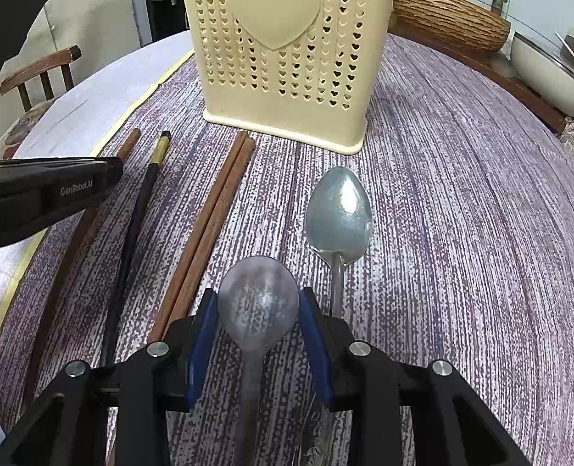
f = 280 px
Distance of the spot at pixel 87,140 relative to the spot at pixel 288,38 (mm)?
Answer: 194 millimetres
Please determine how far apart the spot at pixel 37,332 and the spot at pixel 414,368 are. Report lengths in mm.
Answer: 177 millimetres
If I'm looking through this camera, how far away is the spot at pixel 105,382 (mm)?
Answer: 61 millimetres
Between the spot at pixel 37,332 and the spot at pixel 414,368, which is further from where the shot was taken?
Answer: the spot at pixel 37,332
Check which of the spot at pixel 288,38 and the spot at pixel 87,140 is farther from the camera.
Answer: the spot at pixel 87,140
